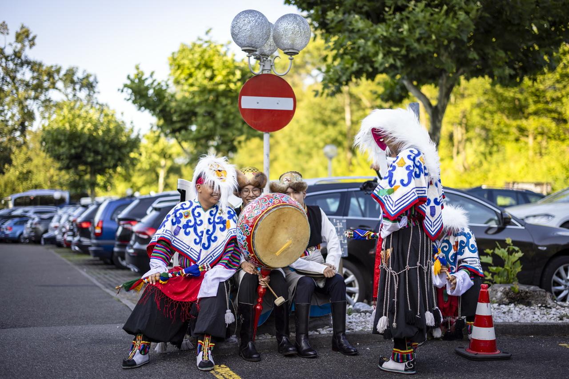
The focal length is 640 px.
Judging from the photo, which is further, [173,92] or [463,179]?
[463,179]

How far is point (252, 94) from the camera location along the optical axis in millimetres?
7059

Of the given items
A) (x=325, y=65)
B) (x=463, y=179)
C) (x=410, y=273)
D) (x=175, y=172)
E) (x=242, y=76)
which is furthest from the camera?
(x=175, y=172)

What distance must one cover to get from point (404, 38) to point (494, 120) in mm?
19964

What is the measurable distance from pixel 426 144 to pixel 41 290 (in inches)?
334

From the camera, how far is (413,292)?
5.22 metres

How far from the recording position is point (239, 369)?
17.9ft

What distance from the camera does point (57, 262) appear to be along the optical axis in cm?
1816

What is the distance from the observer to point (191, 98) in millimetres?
21188

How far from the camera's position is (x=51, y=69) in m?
47.5

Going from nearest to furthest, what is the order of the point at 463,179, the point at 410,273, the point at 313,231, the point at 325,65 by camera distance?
the point at 410,273 → the point at 313,231 → the point at 325,65 → the point at 463,179

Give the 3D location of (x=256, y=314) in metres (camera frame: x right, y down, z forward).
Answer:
(-0.25, 1.13, 5.81)

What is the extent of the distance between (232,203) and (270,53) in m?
2.18

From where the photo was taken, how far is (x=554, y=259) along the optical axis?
878 cm

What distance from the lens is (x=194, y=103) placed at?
69.4 feet

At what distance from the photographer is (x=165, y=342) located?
224 inches

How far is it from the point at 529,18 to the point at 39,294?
9774 mm

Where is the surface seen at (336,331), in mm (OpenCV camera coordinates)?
(482, 1321, 5988)

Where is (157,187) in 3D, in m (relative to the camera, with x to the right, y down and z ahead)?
(-13.26, -0.16, 67.25)

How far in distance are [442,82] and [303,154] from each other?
3524 centimetres

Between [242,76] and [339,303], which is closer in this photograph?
[339,303]

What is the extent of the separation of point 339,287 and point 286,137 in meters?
44.6

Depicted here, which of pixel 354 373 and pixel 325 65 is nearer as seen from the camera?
pixel 354 373
